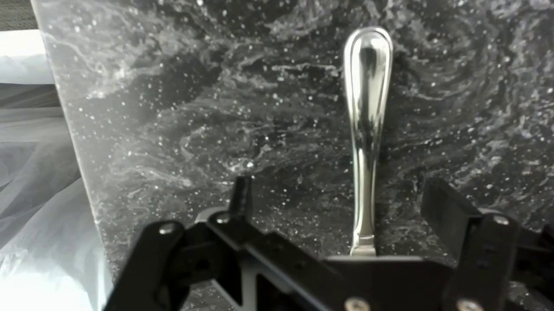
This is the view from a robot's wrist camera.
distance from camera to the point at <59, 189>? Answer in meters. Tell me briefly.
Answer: Relative to the camera, the point at <59, 189> sits at a depth of 0.619 meters.
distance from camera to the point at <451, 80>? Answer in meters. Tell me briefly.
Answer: Relative to the camera, the point at <451, 80> sits at a depth of 0.150 meters.
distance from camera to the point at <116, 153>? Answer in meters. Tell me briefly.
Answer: Relative to the camera, the point at <116, 153> sits at a depth of 0.173 meters.
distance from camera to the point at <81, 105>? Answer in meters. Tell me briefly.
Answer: Relative to the camera, the point at <81, 105> sits at a depth of 0.164 meters.
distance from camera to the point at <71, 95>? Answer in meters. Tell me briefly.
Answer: Relative to the camera, the point at <71, 95> sits at a depth of 0.163 meters.
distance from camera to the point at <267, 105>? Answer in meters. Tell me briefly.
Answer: Relative to the camera, the point at <267, 105> sits at a depth of 0.159 meters.
